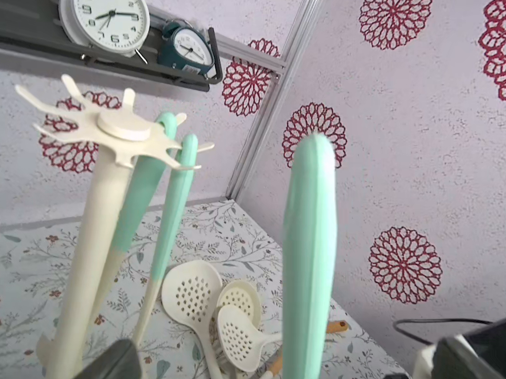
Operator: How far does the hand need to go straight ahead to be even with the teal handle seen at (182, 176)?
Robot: 11.0 centimeters
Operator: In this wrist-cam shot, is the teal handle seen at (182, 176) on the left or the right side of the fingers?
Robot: Left
